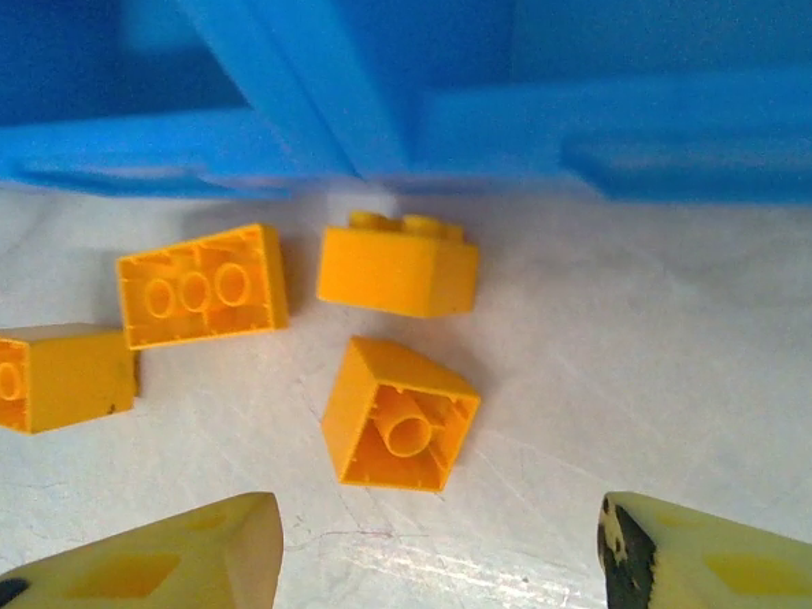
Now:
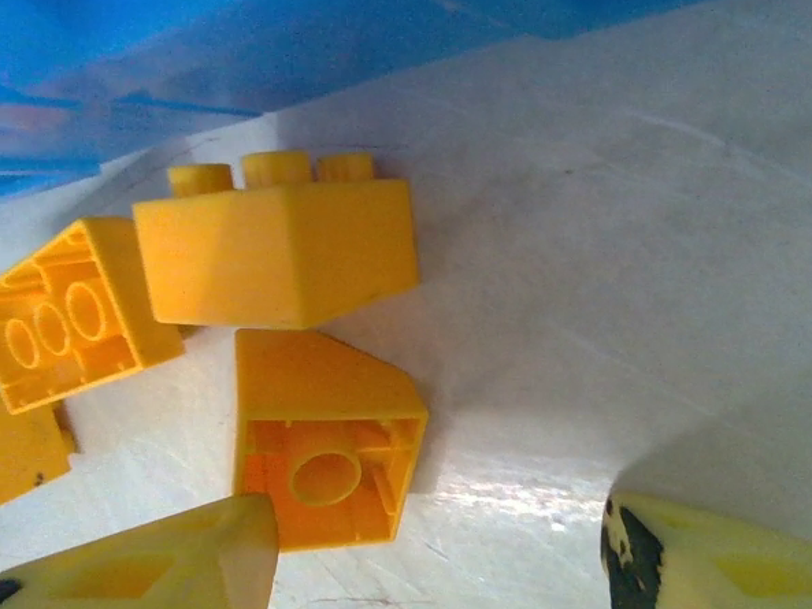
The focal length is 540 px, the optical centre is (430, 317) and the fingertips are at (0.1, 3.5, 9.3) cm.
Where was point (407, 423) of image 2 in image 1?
[466, 403]
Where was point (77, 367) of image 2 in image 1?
[203, 323]
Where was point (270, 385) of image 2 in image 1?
[386, 360]
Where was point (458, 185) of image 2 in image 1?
[510, 257]
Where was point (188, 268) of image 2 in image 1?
[357, 272]
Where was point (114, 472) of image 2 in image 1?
[170, 416]
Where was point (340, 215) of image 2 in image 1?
[450, 260]
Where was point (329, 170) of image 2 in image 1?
[444, 233]
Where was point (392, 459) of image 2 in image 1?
[450, 429]
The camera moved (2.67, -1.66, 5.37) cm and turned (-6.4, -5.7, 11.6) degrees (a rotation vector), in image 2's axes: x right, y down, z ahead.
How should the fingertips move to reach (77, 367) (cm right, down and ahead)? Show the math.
In image 1: (203, 323)
Lens distortion: small
Corrected for the turn = (203, 323) rotated by (6.4, 5.7, -11.6) degrees = (263, 302)
Shift in x = 263 - 77 = 186 px
Pixels from centre = 263 - 430 = -167 px
Depth = (focal length · move right - pixels from centre · move ahead) / shift = (540 · 2.67 - (-167) · 5.37) / 186 = (1441.8 - (-896.79)) / 186 = 2338.59 / 186 = 12.6 cm
Right of the camera = (x - centre x) · depth / focal length = (77 - 430) · 12.6 / 540 = -8.2 cm
Down from the camera = (y - centre y) · depth / focal length = (367 - 317) · 12.6 / 540 = 1.2 cm
Offset = (right, down, depth) - fingertips = (-8.2, 1.2, 12.6) - (0.1, 3.5, 9.3) = (-8.3, -2.3, 3.3) cm
Would closing now pinch that exact spot? no
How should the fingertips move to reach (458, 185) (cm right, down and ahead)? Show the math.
In image 1: (510, 257)
Lens distortion: small
Corrected for the turn = (510, 257) rotated by (6.4, 5.7, -11.6) degrees = (547, 172)
Shift in x = 547 - 458 = 89 px
Pixels from centre = 547 - 430 = 117 px
Depth = (focal length · move right - pixels from centre · move ahead) / shift = (540 · 2.67 - 117 · 5.37) / 89 = (1441.8 - 628.29) / 89 = 813.51 / 89 = 9.1 cm
Right of the camera = (x - centre x) · depth / focal length = (458 - 430) · 9.1 / 540 = 0.5 cm
Down from the camera = (y - centre y) · depth / focal length = (185 - 317) · 9.1 / 540 = -2.2 cm
Offset = (right, down, depth) - fingertips = (0.5, -2.2, 9.1) - (0.1, 3.5, 9.3) = (0.4, -5.7, -0.2) cm
Would closing now pinch that exact spot? no
